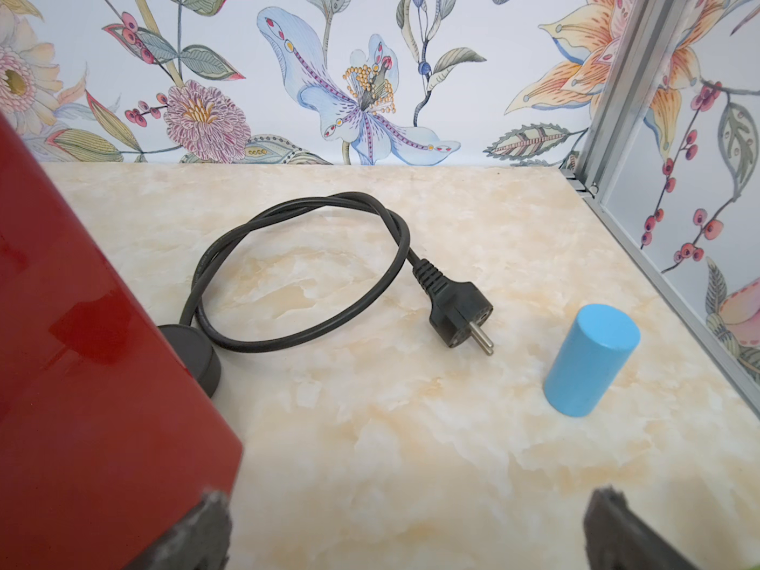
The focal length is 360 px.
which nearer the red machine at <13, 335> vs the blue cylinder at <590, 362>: The red machine
